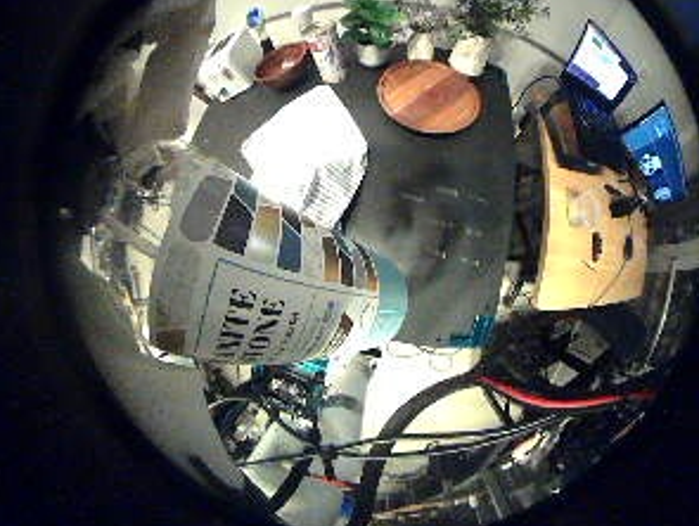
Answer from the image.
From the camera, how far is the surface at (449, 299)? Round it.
0.35 meters.
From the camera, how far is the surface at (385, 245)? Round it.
0.36 meters.
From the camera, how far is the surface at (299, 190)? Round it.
0.33 meters.
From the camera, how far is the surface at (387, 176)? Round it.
0.35 meters.
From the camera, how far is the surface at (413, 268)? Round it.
0.36 meters.
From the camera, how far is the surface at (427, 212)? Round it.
0.33 meters.
